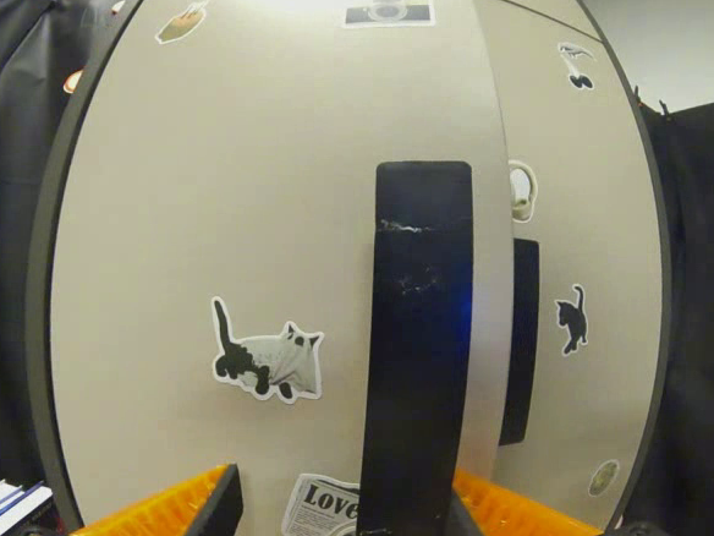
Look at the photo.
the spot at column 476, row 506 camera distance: 10 centimeters
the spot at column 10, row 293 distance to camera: 43 centimeters
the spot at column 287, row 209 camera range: 15 centimeters
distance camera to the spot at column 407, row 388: 11 centimeters
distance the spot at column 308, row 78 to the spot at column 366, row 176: 6 centimeters
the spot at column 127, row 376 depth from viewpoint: 15 centimeters
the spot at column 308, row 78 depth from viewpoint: 16 centimeters
